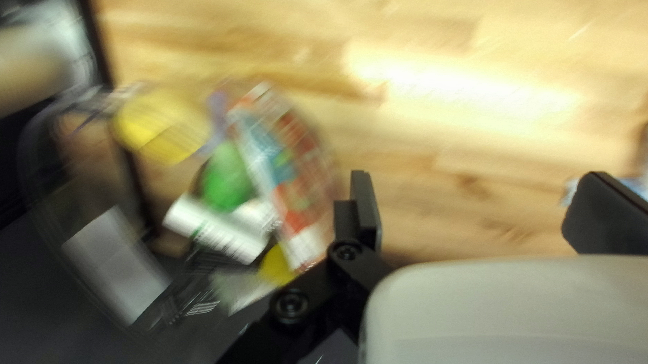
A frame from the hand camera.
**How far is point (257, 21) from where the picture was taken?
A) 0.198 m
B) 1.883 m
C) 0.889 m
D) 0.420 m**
D

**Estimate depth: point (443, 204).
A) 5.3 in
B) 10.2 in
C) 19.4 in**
C

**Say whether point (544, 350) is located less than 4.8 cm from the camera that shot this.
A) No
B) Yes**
A

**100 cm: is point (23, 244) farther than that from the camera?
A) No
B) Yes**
A

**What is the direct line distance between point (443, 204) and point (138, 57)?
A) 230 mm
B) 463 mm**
B

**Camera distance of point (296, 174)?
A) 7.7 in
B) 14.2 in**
B

